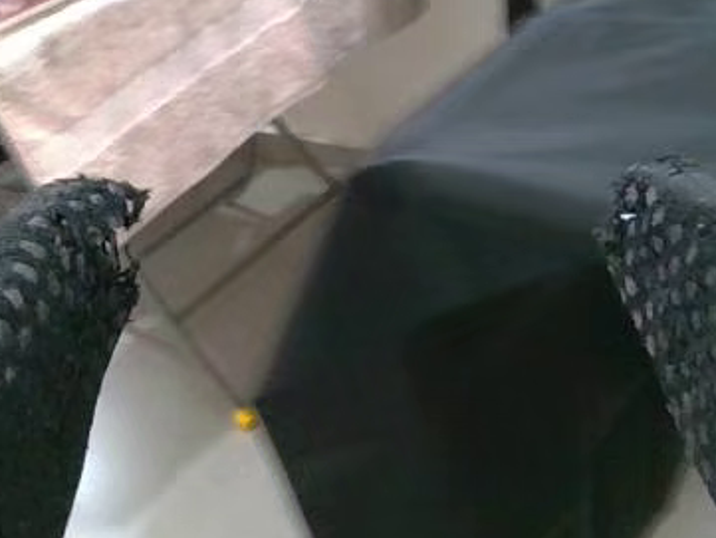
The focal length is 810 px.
[request] Camera-wise, the cloth-covered stand located at (165, 30) or the point at (44, 245), which is closer?
[reply] The point at (44, 245)
[request] Distance from camera: which is greater, the point at (437, 92) or the point at (38, 533)?
[reply] The point at (437, 92)
[request] What's the distance from my viewpoint to the point at (683, 290)? Say it as you would aloud.
[reply] Nine centimetres
[request] Between the point at (108, 18) and the point at (675, 96), which is at greater depth?
[reply] The point at (108, 18)
[request] Guess how far the point at (421, 179) is from the lens. Say it as you would aloud.
[reply] Thirty-two centimetres
[request] Distance from the point at (683, 290) to the cloth-covered stand located at (165, 30)? Say it as you would aloud.
[reply] Seventy-seven centimetres
